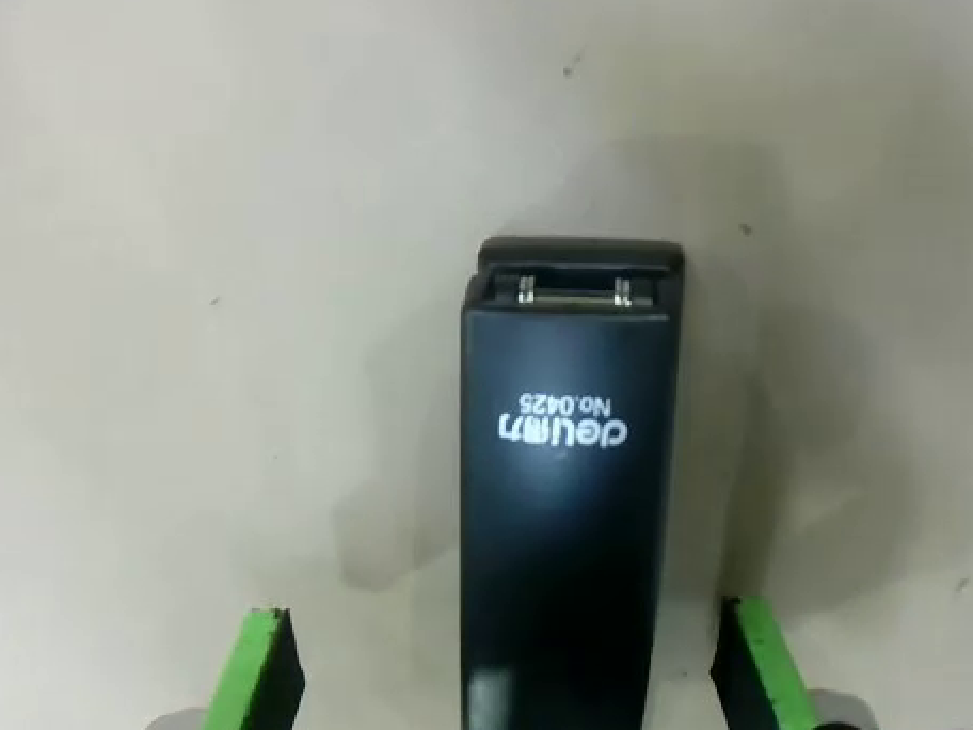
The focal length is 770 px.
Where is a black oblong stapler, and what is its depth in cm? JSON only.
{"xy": [566, 321], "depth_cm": 10.0}
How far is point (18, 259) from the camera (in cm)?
14.2
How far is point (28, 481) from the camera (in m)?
0.170
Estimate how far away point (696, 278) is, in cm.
11.9
